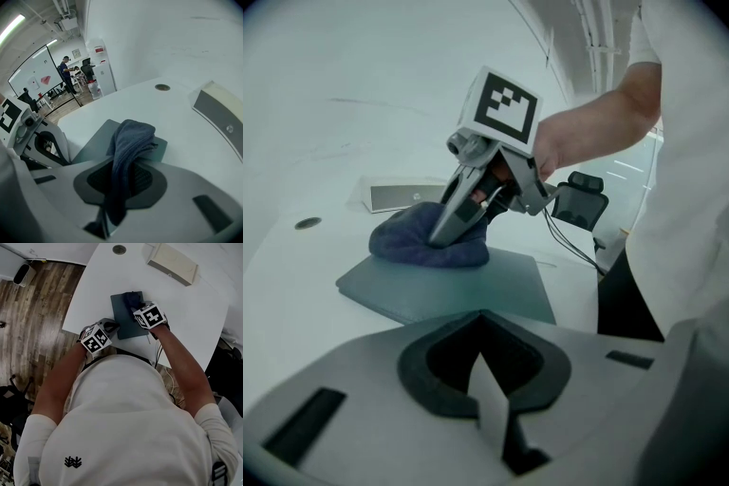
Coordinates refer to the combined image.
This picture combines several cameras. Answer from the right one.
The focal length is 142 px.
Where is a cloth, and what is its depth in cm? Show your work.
Pixel: (417, 243)
Opposite edges: (428, 202), (428, 267)
Size in the image = 267 - 202 = 65 px
True size ≈ 7.6 cm
Distance = focal length · true size / size in the image = 142 · 7.6 / 65 = 16.6 cm
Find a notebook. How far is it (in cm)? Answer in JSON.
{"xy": [457, 291], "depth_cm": 14.1}
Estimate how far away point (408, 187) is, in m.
0.343
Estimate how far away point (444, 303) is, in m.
0.129
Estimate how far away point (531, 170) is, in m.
0.122
